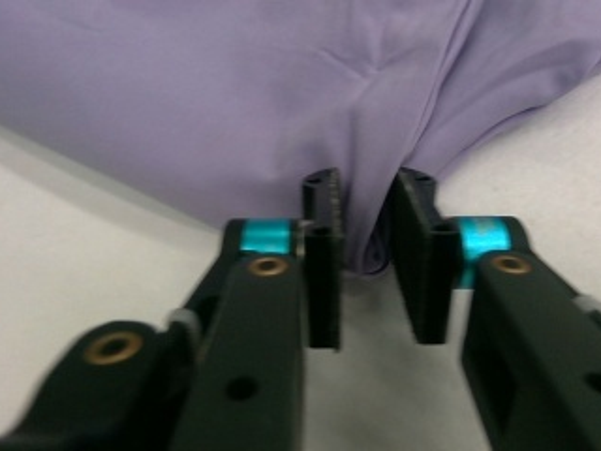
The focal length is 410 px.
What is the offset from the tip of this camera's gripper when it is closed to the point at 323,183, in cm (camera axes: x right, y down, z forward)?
(-1.2, -1.6, -2.2)

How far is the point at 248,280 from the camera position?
6.5cm

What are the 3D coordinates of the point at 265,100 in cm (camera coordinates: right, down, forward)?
(-1.0, -3.6, 11.8)

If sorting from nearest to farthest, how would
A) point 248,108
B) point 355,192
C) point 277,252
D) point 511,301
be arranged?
point 511,301, point 277,252, point 355,192, point 248,108

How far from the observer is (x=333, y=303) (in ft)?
0.243

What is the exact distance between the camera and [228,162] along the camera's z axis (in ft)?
0.360

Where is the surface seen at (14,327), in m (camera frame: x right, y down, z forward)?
(-0.079, 0.028, 0.119)

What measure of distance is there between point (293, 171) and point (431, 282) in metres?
0.046

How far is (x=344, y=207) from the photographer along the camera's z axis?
9.7 cm

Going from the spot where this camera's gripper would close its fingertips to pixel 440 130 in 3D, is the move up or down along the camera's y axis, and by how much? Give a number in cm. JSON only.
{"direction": "up", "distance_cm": 3.1}

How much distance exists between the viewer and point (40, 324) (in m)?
0.118

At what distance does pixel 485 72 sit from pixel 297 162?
5.7 centimetres

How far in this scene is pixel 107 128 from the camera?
12.4 cm

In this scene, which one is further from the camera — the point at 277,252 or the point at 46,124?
the point at 46,124

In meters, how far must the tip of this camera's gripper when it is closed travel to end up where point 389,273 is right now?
0.017

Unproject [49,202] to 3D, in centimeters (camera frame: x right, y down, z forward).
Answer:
(-8.1, -0.8, 13.8)

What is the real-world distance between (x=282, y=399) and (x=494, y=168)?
0.320ft

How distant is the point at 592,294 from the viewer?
9.2 centimetres

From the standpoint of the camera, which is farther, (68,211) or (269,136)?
(68,211)

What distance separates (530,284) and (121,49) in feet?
0.431

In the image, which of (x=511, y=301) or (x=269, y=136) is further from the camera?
(x=269, y=136)

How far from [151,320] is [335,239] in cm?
6.5

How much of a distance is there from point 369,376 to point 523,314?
4.9 centimetres

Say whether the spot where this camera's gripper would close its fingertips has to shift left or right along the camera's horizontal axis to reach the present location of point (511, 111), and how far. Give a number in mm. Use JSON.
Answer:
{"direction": "right", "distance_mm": 39}

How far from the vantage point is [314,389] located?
0.095 m

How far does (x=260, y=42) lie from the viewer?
0.128m

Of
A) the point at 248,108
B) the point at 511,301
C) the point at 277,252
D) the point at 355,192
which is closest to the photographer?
the point at 511,301
